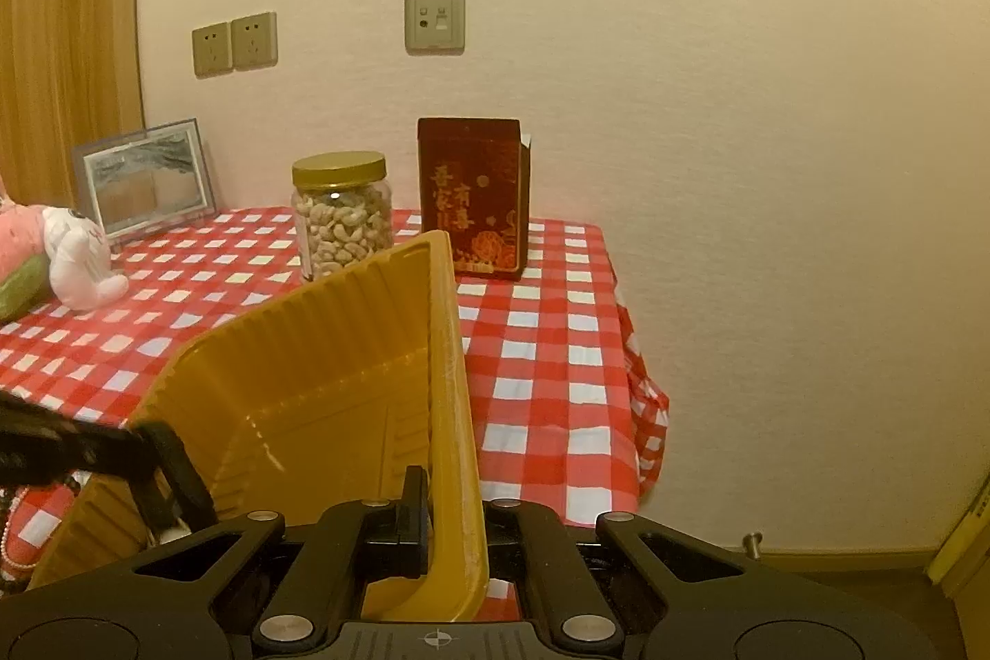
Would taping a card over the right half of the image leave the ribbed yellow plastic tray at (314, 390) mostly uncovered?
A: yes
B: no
A
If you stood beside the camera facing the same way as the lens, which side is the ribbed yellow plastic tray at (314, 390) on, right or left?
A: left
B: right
A
